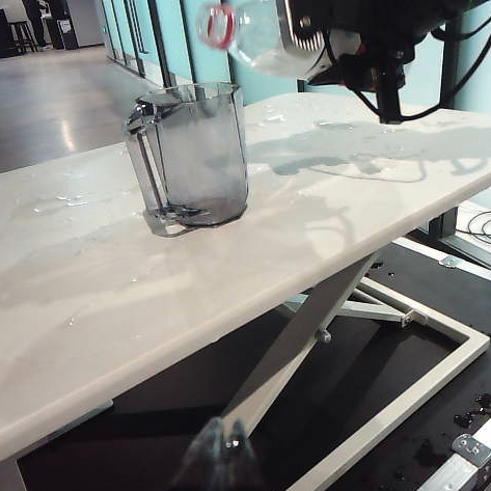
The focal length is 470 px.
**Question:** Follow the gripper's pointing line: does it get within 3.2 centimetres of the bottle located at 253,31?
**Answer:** No

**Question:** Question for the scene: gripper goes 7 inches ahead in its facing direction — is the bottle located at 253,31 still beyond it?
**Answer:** Yes

